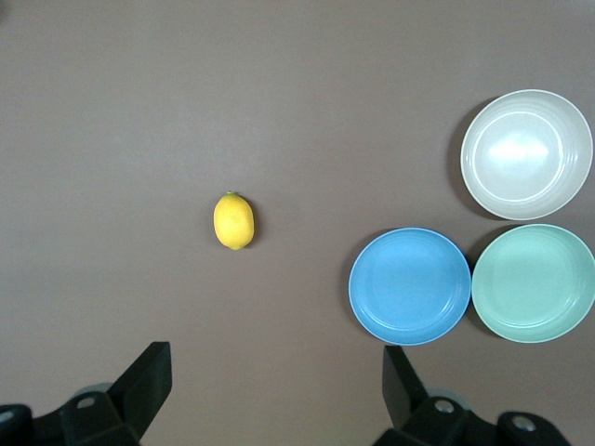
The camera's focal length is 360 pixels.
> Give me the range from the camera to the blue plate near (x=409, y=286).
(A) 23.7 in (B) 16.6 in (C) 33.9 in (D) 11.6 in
(A)
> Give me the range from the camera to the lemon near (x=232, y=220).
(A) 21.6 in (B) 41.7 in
(A)
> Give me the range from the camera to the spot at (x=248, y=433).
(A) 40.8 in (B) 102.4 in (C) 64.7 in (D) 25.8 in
(D)
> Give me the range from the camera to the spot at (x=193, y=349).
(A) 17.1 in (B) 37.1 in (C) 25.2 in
(C)
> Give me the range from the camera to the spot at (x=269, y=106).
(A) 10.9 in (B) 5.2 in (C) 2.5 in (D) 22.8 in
(D)
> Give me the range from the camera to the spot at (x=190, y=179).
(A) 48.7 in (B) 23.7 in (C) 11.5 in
(B)
